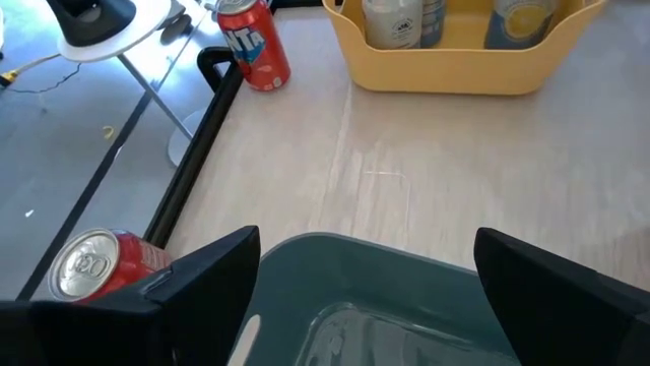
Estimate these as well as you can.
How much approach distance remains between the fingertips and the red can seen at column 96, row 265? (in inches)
4.2 inches

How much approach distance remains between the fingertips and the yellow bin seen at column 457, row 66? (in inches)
11.4 inches

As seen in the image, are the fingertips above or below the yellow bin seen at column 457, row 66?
Below

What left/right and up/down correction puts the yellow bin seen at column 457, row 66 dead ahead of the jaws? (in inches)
Right: 5.2 inches / up: 2.2 inches

